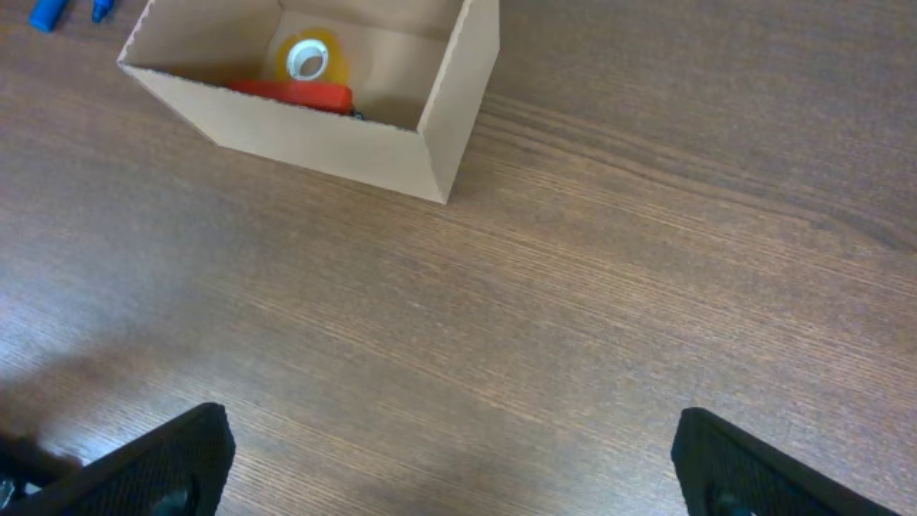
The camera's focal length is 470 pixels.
Prompt: Does the direction the gripper faces take it within 4 cm of the box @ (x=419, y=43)? Yes or no?
Response: no

Prompt: Which way to the yellow tape roll from the tool tip, left or right?
Response: Left, I think.

Prompt: The yellow tape roll is how far from the camera in cm?
Response: That's 36.4 cm.

Prompt: What's the z-distance of the box from the camera in cm?
Response: It's about 36.9 cm away.

